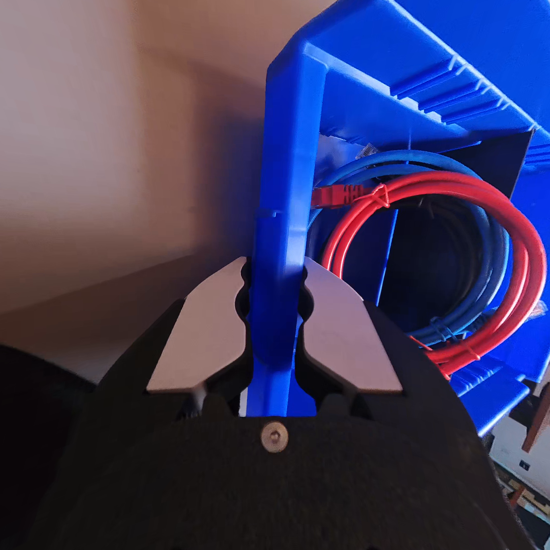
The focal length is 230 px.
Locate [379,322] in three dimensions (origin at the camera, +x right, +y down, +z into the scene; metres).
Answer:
(0.038, 0.017, 0.084)

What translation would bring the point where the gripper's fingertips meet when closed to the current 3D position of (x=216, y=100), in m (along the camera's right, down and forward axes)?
(-0.030, -0.083, -0.024)

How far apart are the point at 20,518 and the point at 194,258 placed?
0.149 m

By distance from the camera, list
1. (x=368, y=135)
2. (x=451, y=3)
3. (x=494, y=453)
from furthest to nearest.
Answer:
(x=494, y=453) → (x=368, y=135) → (x=451, y=3)

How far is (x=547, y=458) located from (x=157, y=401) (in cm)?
629.6

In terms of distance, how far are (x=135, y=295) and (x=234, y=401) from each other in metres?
0.109

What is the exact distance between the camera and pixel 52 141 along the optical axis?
96 millimetres

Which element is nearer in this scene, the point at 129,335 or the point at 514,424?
the point at 129,335

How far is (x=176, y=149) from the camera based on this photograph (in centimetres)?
11.7

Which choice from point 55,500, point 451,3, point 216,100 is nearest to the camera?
point 55,500

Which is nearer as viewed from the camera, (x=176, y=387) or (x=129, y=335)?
(x=176, y=387)

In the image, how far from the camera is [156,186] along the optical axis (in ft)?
0.386

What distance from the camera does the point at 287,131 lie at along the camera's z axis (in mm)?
90

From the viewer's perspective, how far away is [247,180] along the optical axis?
0.140m

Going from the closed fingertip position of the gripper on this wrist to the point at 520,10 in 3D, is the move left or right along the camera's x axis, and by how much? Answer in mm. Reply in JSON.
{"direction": "right", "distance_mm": 76}

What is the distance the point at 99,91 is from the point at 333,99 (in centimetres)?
10.4

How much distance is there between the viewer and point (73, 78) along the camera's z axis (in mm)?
94

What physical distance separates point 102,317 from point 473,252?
228 mm

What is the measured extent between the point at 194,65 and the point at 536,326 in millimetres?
351

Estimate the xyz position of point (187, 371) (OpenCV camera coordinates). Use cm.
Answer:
(-2.5, 2.8, 6.7)

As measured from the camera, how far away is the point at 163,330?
0.264ft

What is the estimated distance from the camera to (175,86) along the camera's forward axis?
0.110 metres

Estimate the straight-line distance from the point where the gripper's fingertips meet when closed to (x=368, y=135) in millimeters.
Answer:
102

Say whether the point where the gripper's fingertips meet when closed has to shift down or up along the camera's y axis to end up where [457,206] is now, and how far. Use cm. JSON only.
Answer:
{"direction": "up", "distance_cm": 3.7}

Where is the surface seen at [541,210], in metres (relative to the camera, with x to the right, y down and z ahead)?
(0.254, -0.061, 0.220)

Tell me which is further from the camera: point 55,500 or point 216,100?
point 216,100

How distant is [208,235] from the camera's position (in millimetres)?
137
